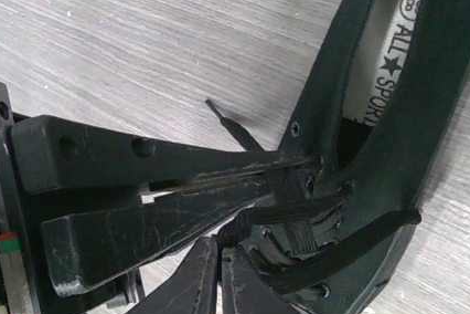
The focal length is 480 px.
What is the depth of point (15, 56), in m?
0.425
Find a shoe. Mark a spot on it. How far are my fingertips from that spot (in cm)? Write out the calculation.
Where the fingertips would meet: at (217, 244), depth: about 14.9 cm
Shoe: at (412, 28), depth: about 19.0 cm
Ahead = object depth - fingertip depth = 19.0 - 14.9 = 4.1 cm
Right of the fingertips: about 7.7 cm
Down from the fingertips: about -8.1 cm
Total distance = sqrt(ahead^2 + right^2 + down^2) = sqrt(4.1^2 + 7.7^2 + (-8.1)^2) = 11.9 cm
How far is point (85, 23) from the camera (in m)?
0.364
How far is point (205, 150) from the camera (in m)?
0.185
